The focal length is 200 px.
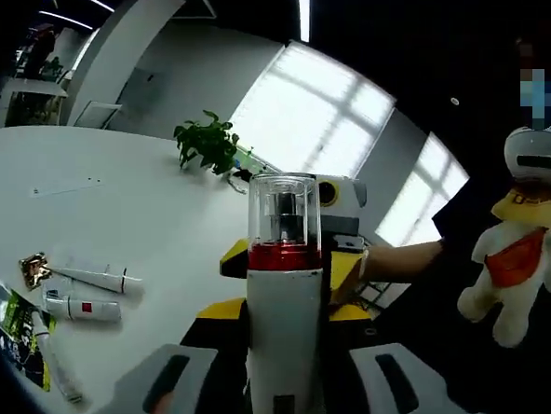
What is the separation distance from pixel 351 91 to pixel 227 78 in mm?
1712

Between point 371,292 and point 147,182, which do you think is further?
point 371,292

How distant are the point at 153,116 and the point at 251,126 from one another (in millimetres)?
1639

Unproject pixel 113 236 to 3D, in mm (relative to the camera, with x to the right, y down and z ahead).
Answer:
(-343, 59, 308)

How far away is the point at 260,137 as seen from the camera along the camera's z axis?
246.0 centimetres

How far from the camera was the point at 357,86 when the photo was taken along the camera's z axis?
2.181 m

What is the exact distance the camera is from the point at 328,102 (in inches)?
90.13

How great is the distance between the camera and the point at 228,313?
0.089 meters

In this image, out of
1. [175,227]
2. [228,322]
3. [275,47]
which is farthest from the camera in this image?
[275,47]

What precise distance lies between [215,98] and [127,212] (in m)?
2.504

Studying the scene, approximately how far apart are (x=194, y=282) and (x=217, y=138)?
0.784 meters

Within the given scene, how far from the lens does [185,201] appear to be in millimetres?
658

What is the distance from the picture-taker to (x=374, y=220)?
2.480 metres

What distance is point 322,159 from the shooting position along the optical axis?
2447 mm

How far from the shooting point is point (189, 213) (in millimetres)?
605

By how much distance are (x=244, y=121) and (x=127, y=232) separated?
239.7 cm

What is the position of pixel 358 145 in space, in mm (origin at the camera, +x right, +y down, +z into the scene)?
(1101, -813, 2364)

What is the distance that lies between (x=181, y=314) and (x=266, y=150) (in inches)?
94.29

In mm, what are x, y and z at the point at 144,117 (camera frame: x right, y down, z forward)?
(-2090, -1447, 2418)

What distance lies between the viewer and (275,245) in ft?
0.299

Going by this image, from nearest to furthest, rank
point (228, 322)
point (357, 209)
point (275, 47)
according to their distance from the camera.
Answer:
point (228, 322) → point (357, 209) → point (275, 47)

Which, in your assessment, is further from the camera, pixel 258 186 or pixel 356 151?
pixel 356 151

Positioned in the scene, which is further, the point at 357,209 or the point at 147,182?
the point at 147,182
